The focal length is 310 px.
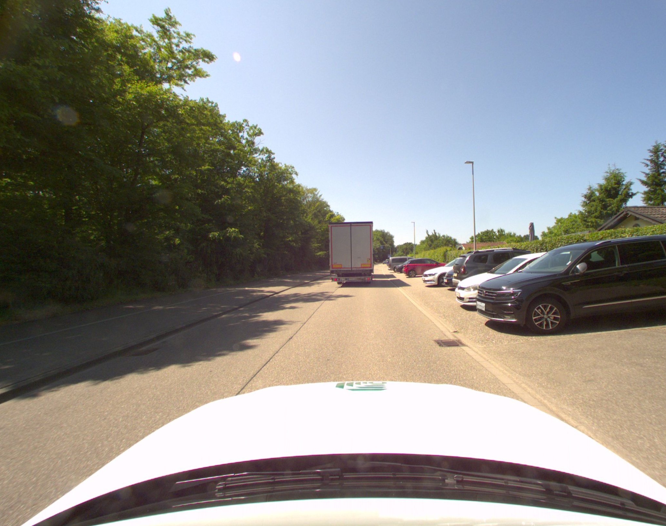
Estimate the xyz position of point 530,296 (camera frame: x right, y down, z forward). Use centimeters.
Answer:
(388, 64, 587)

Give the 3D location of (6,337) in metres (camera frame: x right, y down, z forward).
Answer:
(-6.72, 1.53, 7.08)

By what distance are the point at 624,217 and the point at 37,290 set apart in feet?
75.5

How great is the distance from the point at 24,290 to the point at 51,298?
0.79 metres

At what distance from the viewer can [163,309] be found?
35.5ft

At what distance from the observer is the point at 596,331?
5.13 meters

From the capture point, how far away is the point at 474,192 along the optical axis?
74.0 ft

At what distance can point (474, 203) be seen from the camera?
73.7 ft

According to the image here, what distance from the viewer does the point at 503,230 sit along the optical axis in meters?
51.0

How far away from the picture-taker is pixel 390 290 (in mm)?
14829

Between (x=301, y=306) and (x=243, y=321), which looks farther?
(x=301, y=306)

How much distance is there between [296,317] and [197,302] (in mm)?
5620

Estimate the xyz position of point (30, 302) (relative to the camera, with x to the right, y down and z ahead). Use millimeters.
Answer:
(-9485, 1237, 10716)

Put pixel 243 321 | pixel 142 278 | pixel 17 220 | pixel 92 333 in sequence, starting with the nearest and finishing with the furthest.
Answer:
1. pixel 92 333
2. pixel 243 321
3. pixel 17 220
4. pixel 142 278

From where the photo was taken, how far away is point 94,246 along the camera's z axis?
1340cm

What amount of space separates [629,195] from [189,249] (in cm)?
4294

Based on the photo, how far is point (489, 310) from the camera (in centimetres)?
623

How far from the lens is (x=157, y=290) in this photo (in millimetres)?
15375

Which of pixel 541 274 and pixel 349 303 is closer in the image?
pixel 541 274

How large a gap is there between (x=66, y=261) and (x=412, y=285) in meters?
14.4

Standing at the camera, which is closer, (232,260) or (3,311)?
(3,311)

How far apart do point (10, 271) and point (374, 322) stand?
1065 cm

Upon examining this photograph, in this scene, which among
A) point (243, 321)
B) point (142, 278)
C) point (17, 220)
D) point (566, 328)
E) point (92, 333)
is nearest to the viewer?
point (566, 328)
